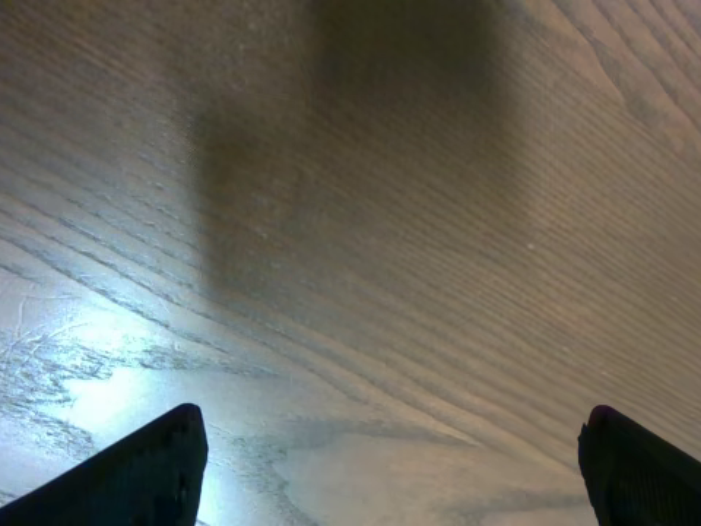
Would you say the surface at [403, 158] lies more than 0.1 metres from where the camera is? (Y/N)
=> Y
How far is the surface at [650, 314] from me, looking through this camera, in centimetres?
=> approximately 24.9 centimetres
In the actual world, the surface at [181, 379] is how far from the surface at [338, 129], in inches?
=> approximately 4.6 inches
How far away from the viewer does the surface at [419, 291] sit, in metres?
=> approximately 0.212 metres
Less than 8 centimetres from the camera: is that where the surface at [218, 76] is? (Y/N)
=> N
